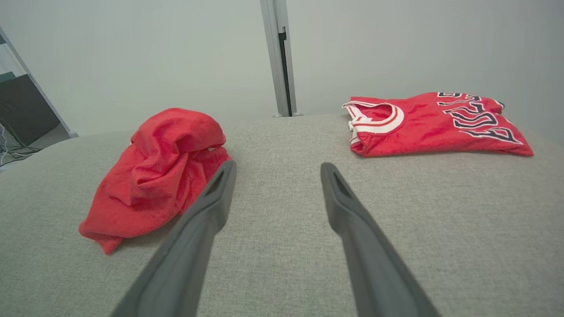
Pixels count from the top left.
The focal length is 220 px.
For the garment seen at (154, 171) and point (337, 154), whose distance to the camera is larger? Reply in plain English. Depth comparison of the garment seen at (154, 171) and point (337, 154): the farther is point (337, 154).
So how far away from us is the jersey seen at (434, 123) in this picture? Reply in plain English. The jersey seen at (434, 123) lies at roughly 0.283 metres from the camera.
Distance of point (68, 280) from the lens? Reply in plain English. Looking through the camera, point (68, 280) is about 0.196 metres away.
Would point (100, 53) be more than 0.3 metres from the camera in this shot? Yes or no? yes
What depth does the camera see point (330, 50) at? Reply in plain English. The camera sees point (330, 50) at a depth of 0.597 metres.
